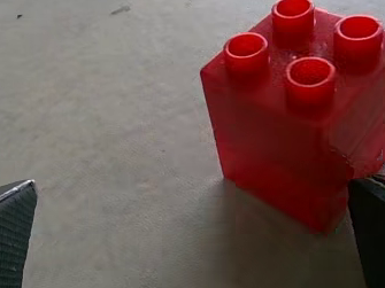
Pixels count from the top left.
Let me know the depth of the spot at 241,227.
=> Around 11.4cm.
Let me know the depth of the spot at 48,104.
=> Around 16.1cm.
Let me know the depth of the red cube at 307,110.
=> Around 8.9cm.
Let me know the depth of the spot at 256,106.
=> Around 9.5cm.
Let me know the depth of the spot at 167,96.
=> Around 15.1cm.
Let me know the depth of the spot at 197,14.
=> Around 18.0cm.
